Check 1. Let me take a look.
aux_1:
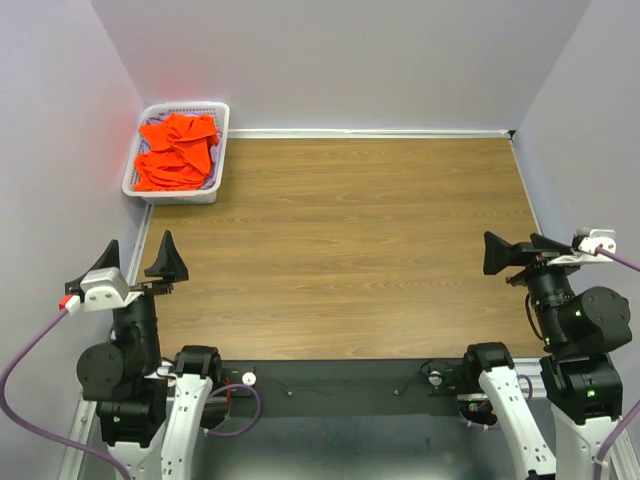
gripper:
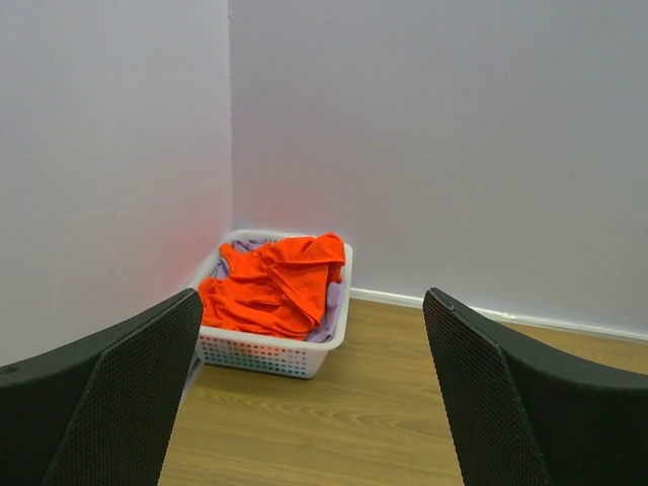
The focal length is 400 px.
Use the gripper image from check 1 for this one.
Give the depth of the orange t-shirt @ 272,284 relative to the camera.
69.3 cm.
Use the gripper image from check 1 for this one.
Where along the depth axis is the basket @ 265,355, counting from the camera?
59.2 cm.
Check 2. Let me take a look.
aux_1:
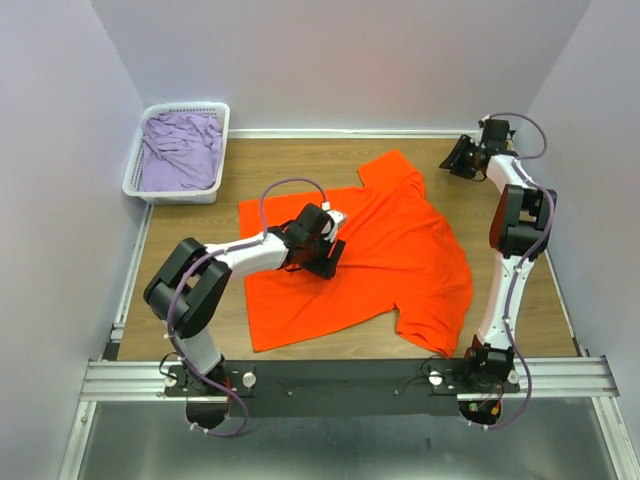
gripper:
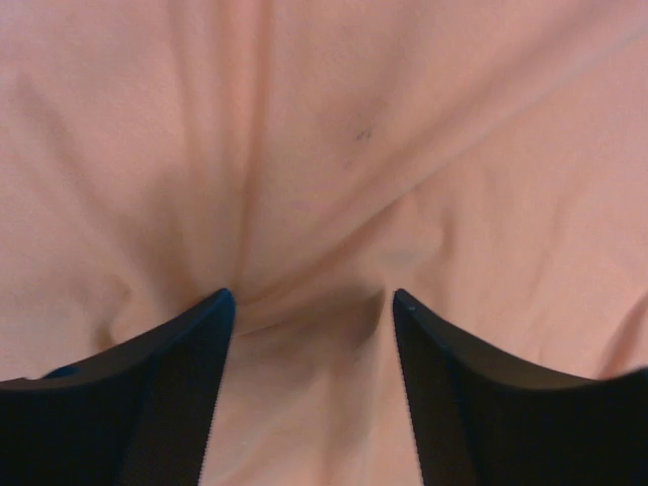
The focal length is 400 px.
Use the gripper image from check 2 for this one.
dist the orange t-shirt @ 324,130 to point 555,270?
12.4 cm.
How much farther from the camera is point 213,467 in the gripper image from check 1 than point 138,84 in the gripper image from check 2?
37.0 cm.
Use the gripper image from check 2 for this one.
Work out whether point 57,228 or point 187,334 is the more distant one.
Point 57,228.
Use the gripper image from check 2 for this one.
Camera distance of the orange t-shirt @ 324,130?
14.2 cm.
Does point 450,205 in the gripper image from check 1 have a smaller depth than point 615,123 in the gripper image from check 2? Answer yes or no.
No.
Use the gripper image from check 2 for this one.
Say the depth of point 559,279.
18.2 cm.
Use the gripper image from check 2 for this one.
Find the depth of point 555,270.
18.0 cm.
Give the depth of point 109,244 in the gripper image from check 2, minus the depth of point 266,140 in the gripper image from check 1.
-64.9 cm.
